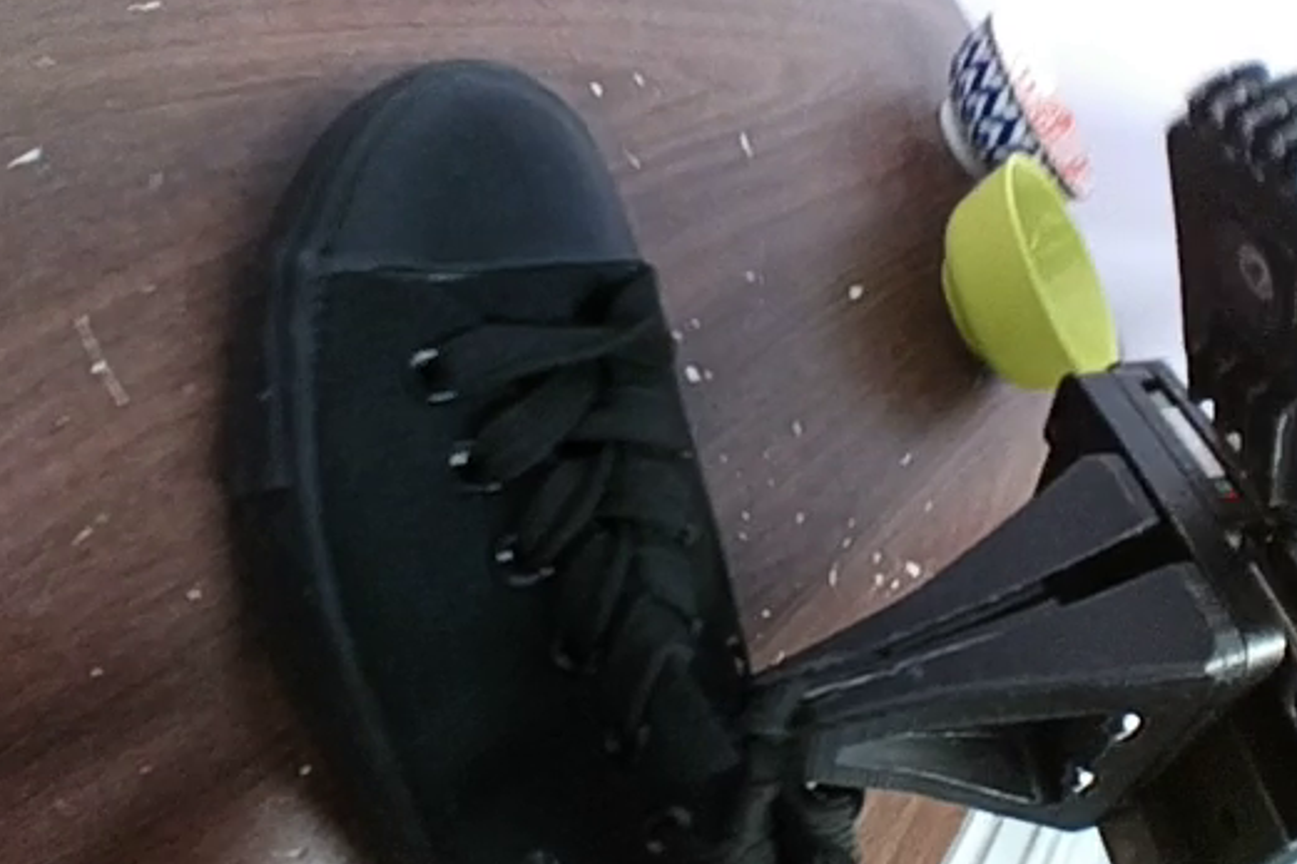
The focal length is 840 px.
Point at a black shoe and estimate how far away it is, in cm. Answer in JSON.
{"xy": [476, 509], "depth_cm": 13.0}
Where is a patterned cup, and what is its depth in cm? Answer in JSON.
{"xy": [1002, 110], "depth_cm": 37.2}
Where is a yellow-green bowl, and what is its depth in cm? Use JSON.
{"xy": [1024, 292], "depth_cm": 31.0}
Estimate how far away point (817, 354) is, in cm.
27.5
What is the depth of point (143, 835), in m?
0.11
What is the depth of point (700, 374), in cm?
23.2
